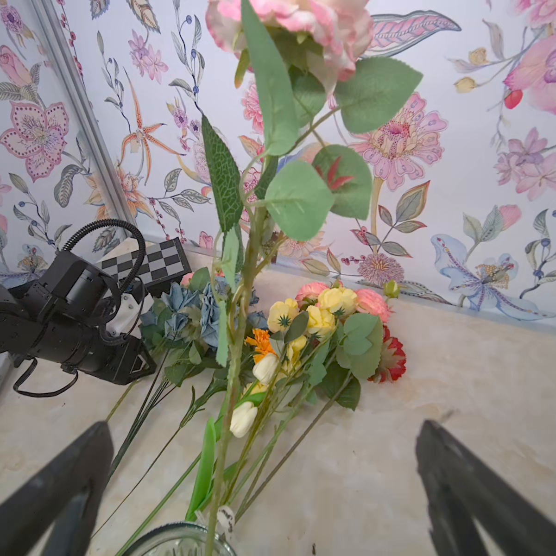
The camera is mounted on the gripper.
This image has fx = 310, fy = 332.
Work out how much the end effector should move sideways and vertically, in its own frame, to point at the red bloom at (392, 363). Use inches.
right: 7.8 / down: 10.1
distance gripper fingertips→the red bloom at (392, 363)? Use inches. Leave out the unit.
17.7
